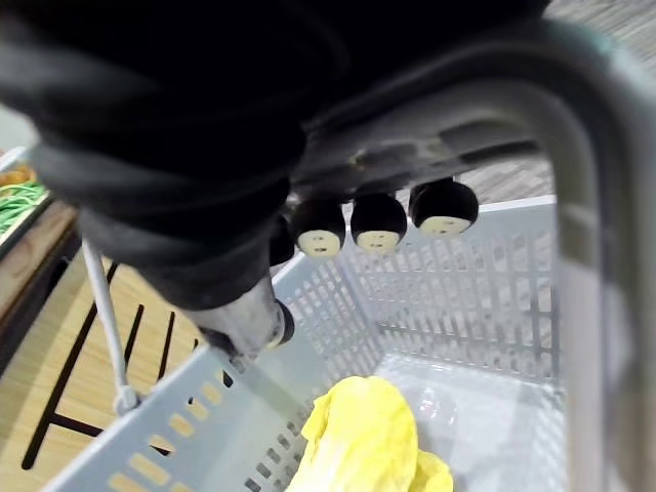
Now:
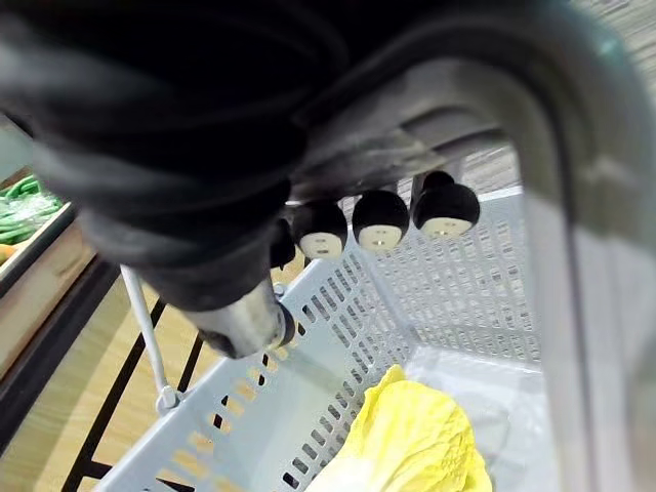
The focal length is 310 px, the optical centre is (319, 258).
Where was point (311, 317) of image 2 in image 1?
hidden
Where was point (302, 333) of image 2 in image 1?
hidden
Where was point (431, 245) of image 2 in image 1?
hidden
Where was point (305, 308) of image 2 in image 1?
hidden
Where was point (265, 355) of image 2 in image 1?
hidden
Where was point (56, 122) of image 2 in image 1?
on the gripper
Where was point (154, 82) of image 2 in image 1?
on the gripper
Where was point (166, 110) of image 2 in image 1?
on the gripper
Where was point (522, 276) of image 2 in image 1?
hidden
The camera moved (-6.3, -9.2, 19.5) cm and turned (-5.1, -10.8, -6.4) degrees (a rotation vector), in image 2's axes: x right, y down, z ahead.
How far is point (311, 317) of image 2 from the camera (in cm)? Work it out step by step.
Same point in image 1: hidden, so can't triangulate
Depth by eye ~ 28.1 cm
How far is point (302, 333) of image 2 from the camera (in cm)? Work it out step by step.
Same point in image 1: hidden, so can't triangulate
Depth by eye ~ 27.5 cm
